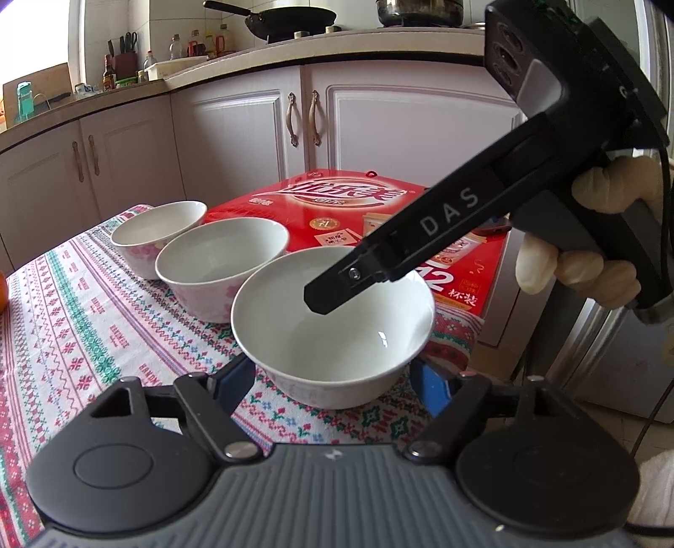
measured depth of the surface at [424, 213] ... 9 cm.
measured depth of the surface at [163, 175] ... 104 cm.
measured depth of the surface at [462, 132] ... 55 cm.
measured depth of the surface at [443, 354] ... 20 cm.
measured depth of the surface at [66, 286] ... 29 cm.
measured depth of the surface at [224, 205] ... 49 cm.
